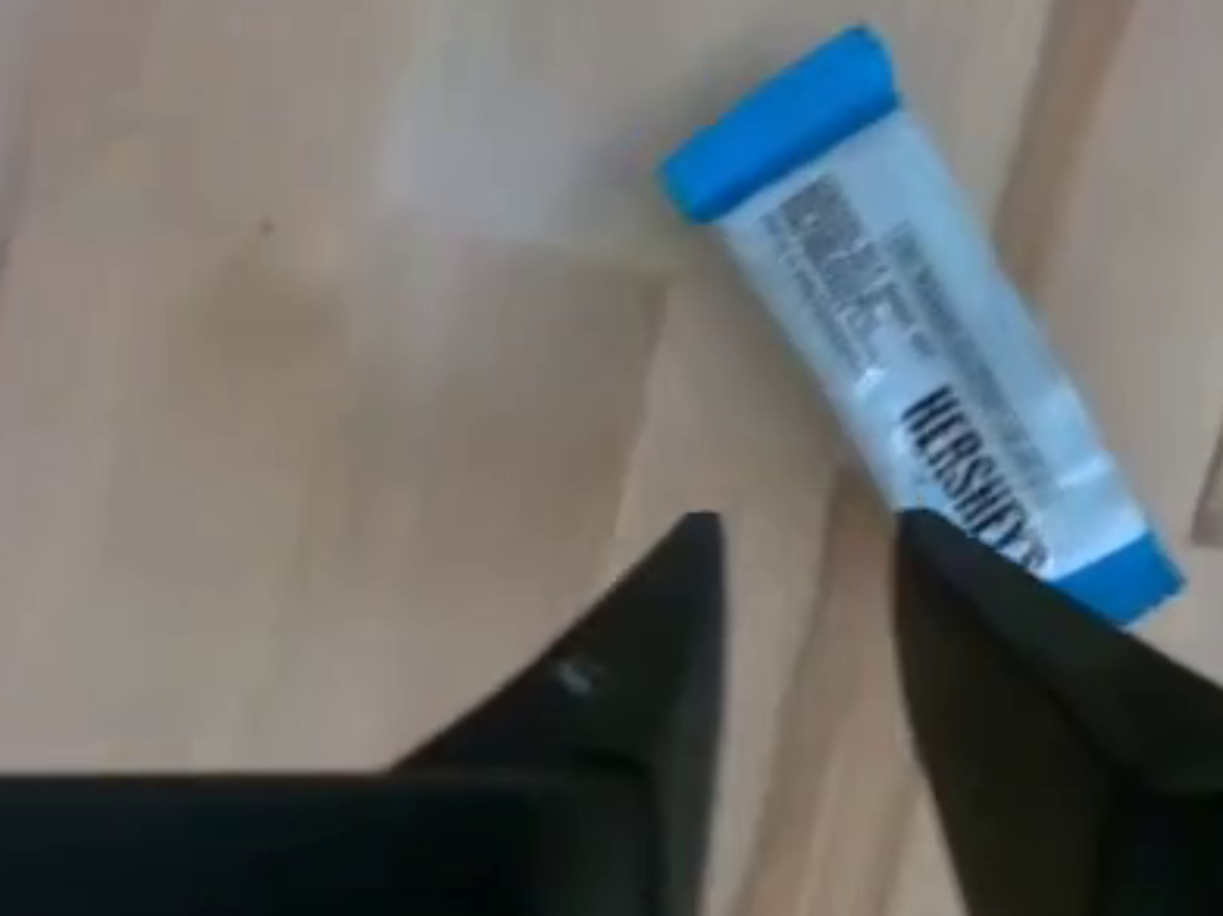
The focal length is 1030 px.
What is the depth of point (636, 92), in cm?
14.4
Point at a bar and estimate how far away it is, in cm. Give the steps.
Pixel: (921, 361)
Edge pixels: (842, 423), (1022, 303)
Span in pixels = √((1022 − 842)² + (423 − 303)²) = 216 px
Physical span ≈ 3.0 cm
Distance from the camera = focal length × physical span / span in pixels = 1030 × 3.0 / 216 = 14.3 cm
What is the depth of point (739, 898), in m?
0.158
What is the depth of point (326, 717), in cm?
14.9
